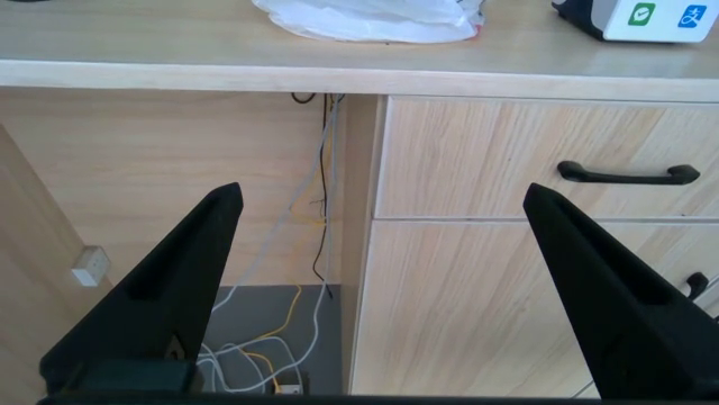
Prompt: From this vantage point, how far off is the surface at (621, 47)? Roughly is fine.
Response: 0.32m.

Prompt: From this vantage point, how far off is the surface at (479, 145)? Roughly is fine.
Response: 0.31m.

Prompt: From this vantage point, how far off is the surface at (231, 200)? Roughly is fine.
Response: 0.12m.

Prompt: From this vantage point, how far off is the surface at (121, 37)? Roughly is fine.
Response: 0.28m.

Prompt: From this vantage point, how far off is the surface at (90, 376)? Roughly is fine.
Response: 0.06m.

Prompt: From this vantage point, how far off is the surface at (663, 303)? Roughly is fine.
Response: 0.08m.

